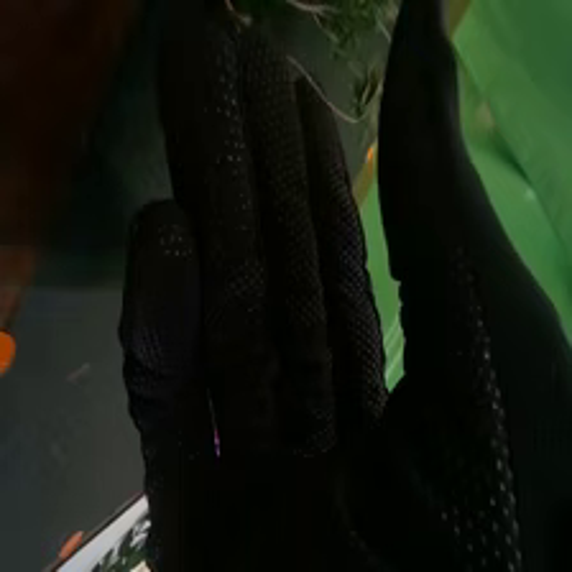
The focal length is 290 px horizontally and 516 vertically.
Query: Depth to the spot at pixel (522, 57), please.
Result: 1057 mm from the camera.
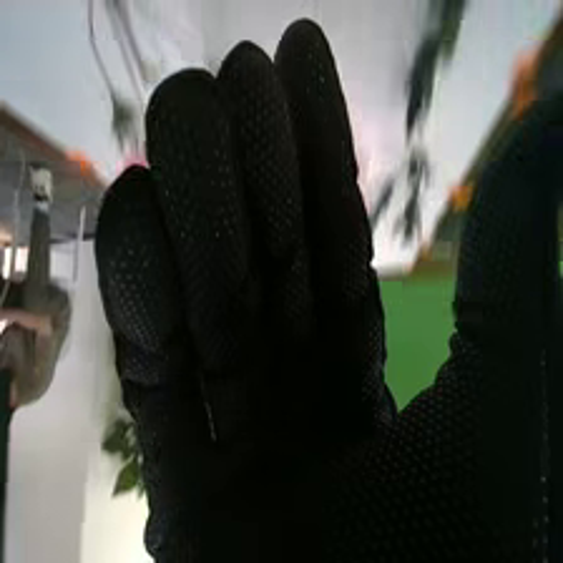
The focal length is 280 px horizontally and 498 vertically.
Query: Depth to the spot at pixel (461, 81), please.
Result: 183 mm from the camera.
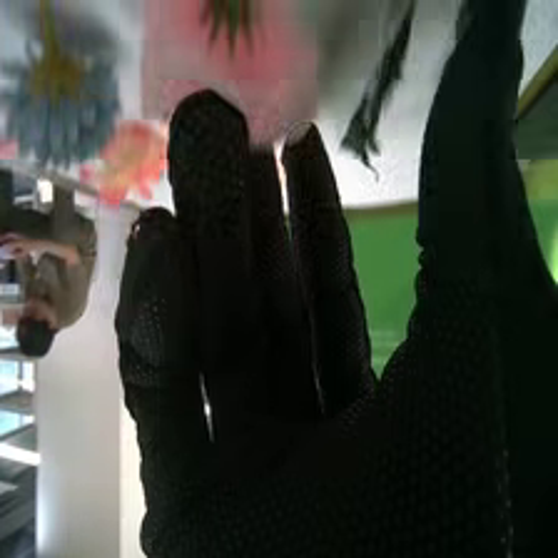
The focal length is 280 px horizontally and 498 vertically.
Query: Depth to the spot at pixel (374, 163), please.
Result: 211 mm from the camera.
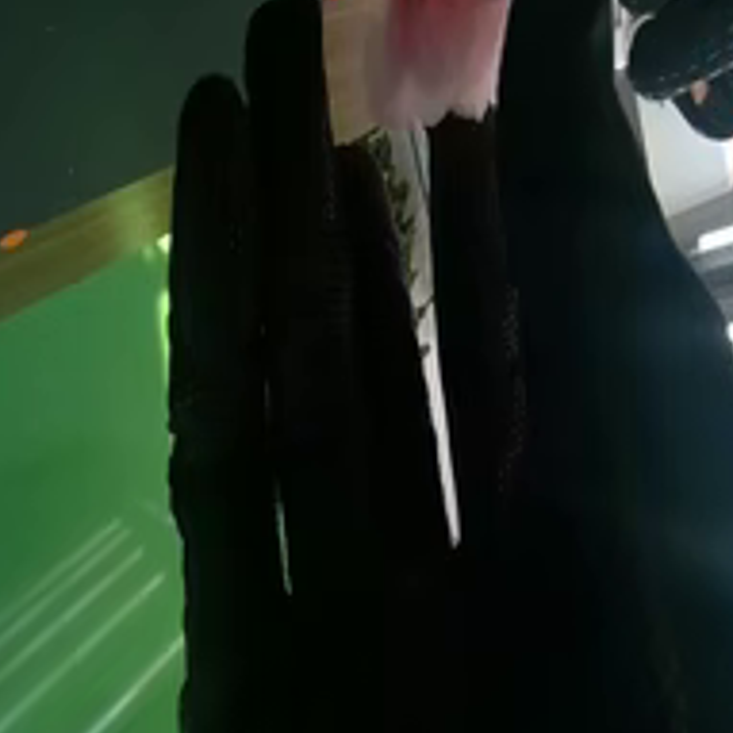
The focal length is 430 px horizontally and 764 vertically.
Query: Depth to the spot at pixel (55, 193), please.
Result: 240 mm from the camera.
